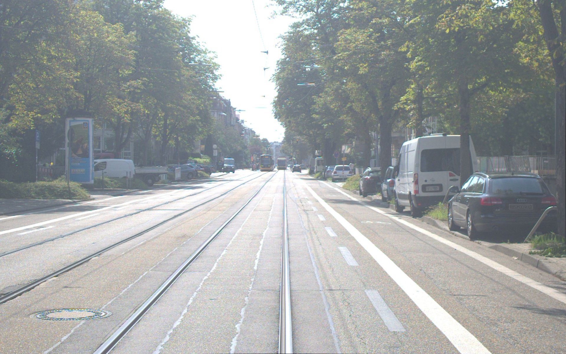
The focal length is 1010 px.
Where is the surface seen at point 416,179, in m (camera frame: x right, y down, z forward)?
(4.30, 0.18, 32.08)

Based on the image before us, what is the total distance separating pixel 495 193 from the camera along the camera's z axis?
819 inches

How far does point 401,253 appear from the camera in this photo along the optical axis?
17.1 metres

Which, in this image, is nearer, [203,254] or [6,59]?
[203,254]

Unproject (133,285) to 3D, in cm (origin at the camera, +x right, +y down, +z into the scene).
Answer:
(-180, 136, 1231)

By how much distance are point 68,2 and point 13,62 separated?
463 centimetres

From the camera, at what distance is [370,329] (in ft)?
30.4

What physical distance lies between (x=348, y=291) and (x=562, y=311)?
2.47 meters

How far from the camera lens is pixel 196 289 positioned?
39.4ft

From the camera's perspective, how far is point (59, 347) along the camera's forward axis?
820cm

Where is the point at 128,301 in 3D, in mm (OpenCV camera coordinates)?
(-1646, 1377, 10900)

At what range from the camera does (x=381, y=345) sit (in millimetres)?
8327

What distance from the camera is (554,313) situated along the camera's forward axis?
1066 centimetres

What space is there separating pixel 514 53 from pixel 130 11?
48.1 metres

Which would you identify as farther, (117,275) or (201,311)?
(117,275)

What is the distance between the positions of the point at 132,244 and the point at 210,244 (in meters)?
1.43

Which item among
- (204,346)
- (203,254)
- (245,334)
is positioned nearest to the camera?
(204,346)

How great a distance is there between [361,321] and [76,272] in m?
5.56

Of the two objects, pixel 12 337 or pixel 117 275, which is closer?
pixel 12 337

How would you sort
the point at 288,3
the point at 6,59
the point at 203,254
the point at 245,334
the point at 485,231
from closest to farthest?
the point at 245,334 → the point at 203,254 → the point at 485,231 → the point at 6,59 → the point at 288,3

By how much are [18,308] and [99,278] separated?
267 centimetres

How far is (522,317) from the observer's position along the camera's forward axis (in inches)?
402

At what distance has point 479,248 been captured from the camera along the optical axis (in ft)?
64.1
